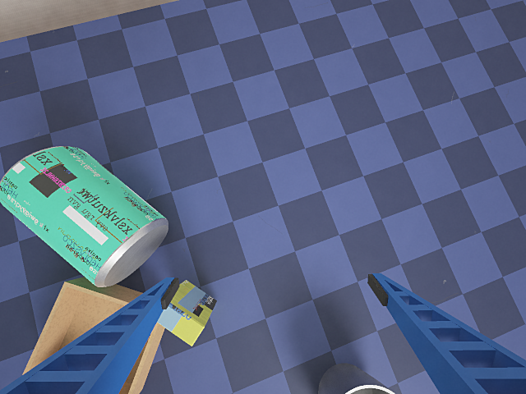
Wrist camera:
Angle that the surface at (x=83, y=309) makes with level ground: 0 degrees
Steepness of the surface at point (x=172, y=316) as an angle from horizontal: 0 degrees
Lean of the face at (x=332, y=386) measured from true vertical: 10 degrees
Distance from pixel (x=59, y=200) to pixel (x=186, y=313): 126 mm
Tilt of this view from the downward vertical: 10 degrees
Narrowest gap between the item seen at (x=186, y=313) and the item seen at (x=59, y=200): 43 mm
